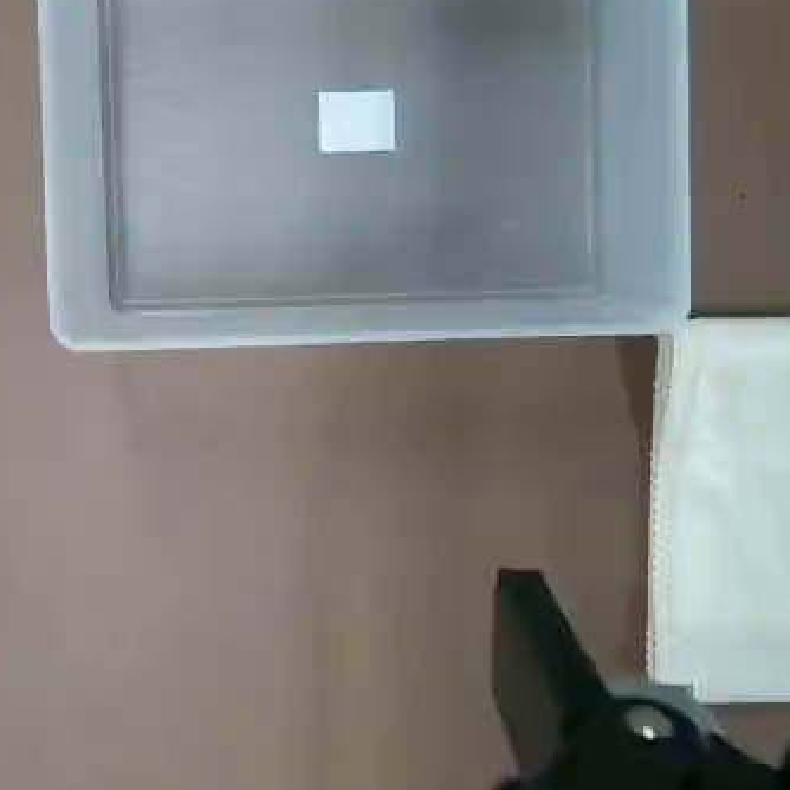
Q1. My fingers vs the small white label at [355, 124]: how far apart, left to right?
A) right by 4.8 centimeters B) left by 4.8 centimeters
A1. A) right by 4.8 centimeters

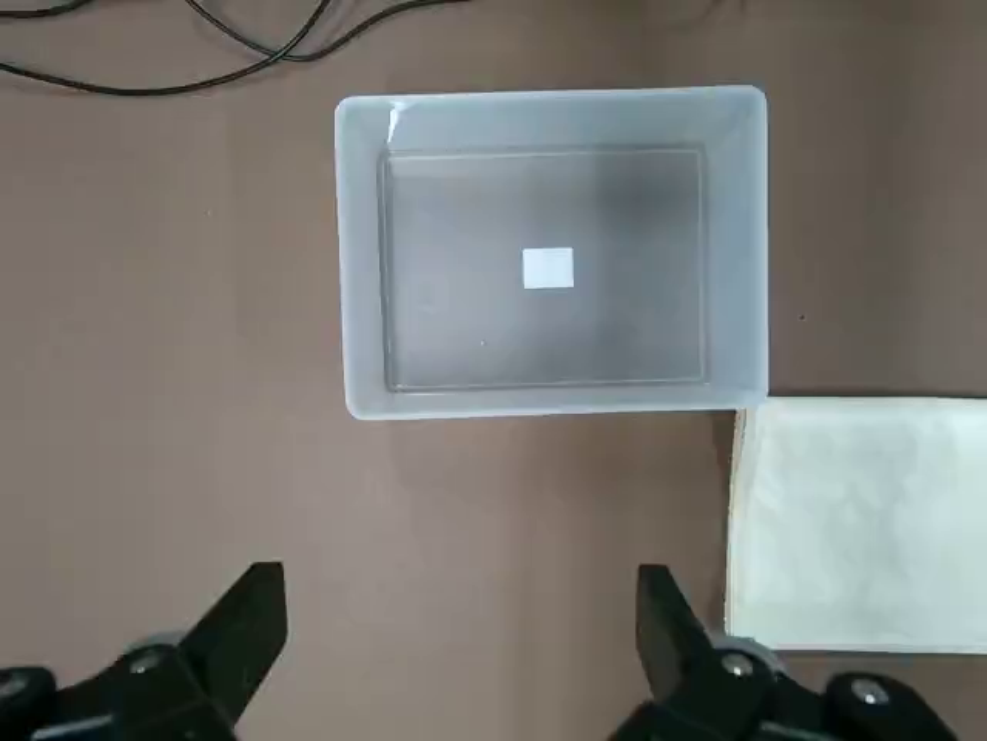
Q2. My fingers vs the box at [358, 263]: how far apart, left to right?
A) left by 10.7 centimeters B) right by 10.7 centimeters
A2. A) left by 10.7 centimeters

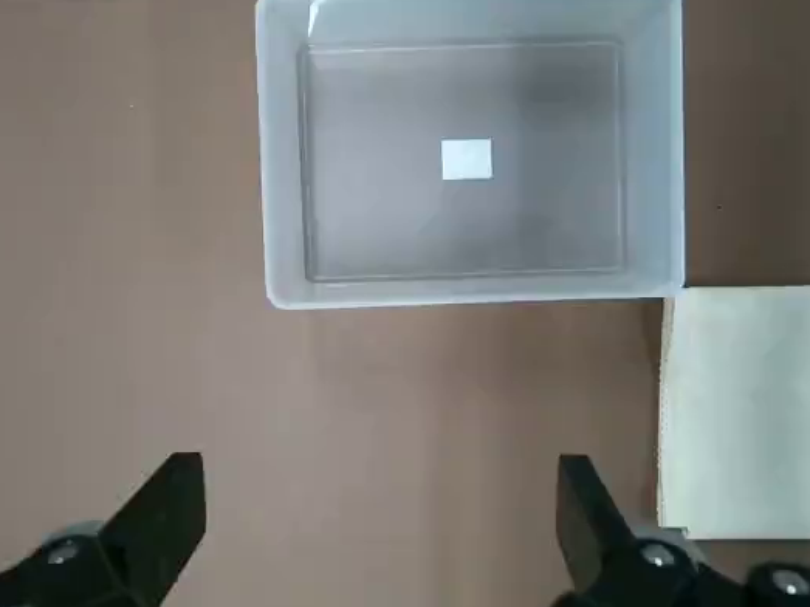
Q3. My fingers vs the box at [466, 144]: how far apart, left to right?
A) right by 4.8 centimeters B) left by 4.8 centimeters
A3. A) right by 4.8 centimeters

